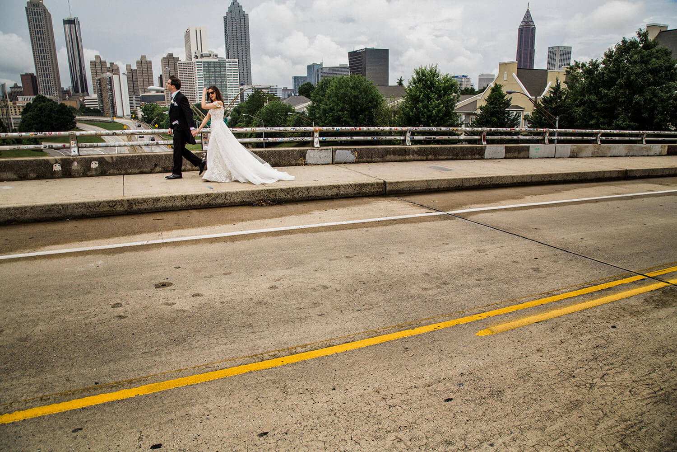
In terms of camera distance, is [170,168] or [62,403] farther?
[170,168]

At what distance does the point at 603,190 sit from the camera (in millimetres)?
10383

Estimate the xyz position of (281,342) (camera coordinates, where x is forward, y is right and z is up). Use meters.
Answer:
(3.33, -0.45, -0.91)

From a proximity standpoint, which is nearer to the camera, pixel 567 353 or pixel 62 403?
pixel 62 403

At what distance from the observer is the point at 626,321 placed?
3.71 metres

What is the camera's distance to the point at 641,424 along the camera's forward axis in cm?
250

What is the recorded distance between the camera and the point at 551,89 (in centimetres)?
5647

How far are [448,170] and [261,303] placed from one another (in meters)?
8.70

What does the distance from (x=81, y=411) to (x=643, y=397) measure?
349 cm

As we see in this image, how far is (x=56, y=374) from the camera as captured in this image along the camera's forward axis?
2.92 metres

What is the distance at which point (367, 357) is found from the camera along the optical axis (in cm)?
313

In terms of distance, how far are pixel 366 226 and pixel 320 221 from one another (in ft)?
2.60

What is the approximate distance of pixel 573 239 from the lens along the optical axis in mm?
6203

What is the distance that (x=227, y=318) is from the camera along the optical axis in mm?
3725

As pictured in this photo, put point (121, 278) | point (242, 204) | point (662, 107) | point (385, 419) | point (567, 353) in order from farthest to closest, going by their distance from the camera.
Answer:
point (662, 107) → point (242, 204) → point (121, 278) → point (567, 353) → point (385, 419)

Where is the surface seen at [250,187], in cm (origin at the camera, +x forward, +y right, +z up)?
(866, -179, 78)

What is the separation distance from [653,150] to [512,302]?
62.8 ft

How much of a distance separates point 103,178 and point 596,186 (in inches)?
474

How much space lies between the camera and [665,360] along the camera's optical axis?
3133 mm

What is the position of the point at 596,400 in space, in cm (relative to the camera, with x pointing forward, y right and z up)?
(269, 163, -110)

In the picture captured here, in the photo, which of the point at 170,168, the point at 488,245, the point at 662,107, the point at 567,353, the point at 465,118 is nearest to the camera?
the point at 567,353

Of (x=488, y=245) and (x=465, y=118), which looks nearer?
(x=488, y=245)

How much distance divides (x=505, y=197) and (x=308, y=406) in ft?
26.4
